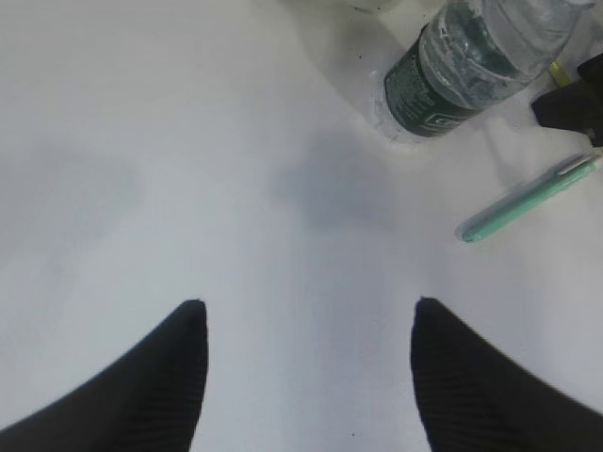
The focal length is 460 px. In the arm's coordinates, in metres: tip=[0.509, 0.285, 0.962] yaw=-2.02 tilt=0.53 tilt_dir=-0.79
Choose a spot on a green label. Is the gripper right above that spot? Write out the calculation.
Green label: at (419, 108)
Where the gripper would land: (250, 295)
Error right in the picture ≈ 0.093 m
Error up in the picture ≈ 0.113 m
Picture right, in the arm's axes = (cos(yaw), sin(yaw)) = (cos(-2.02), sin(-2.02)) = (-0.434, -0.901)
Picture up, in the arm's axes = (-sin(yaw), cos(yaw)) = (0.901, -0.434)
Move = error right × picture right + error up × picture up = 0.093 × (-0.434, -0.901) + 0.113 × (0.901, -0.434) = (0.061, -0.133) m
Goal = tip + move = (0.509, 0.285) + (0.061, -0.133) = (0.570, 0.152) m
Length of the move = √(0.061² + (-0.133)²) = 0.146 m
Lined up (within 0.02 m)? 0.146 ≥ 0.02, so no
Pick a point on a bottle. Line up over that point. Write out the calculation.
Bottle: at (482, 49)
Where the gripper would land: (250, 295)
Error right in the picture ≈ 0.098 m
Error up in the picture ≈ 0.122 m
Picture right, in the arm's axes = (cos(yaw), sin(yaw)) = (cos(-2.02), sin(-2.02)) = (-0.434, -0.901)
Picture up, in the arm's axes = (-sin(yaw), cos(yaw)) = (0.901, -0.434)
Move = error right × picture right + error up × picture up = 0.098 × (-0.434, -0.901) + 0.122 × (0.901, -0.434) = (0.067, -0.141) m
Goal = tip + move = (0.509, 0.285) + (0.067, -0.141) = (0.576, 0.144) m
Length of the move = √(0.067² + (-0.141)²) = 0.156 m
Lined up before moving (within 0.02 m)? 0.156 ≥ 0.02, so no
